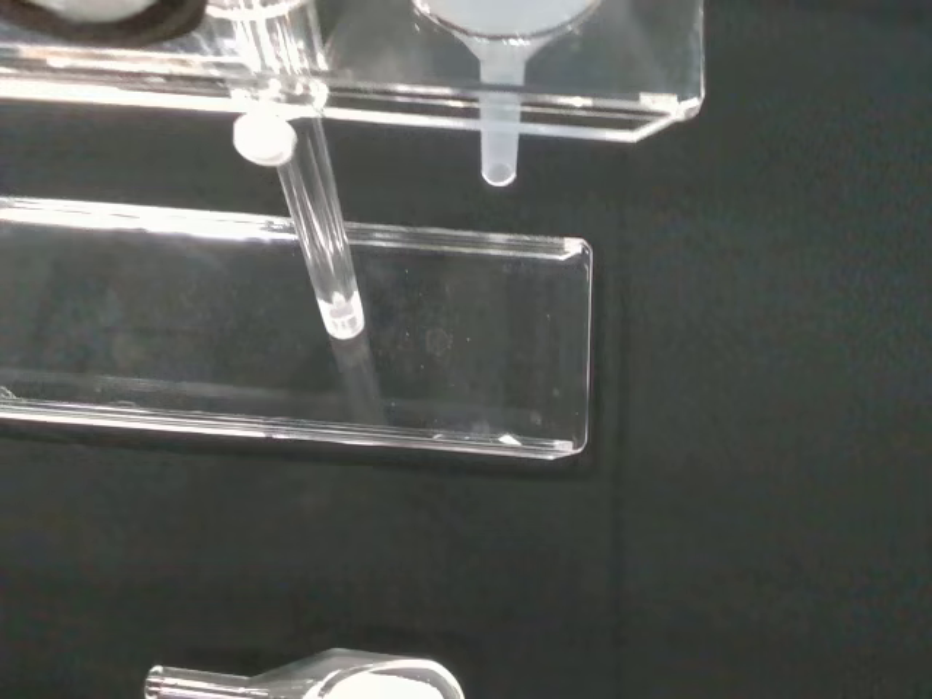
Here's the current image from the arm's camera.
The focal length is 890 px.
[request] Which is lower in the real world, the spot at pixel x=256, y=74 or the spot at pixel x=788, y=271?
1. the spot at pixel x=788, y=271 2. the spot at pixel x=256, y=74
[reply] 1
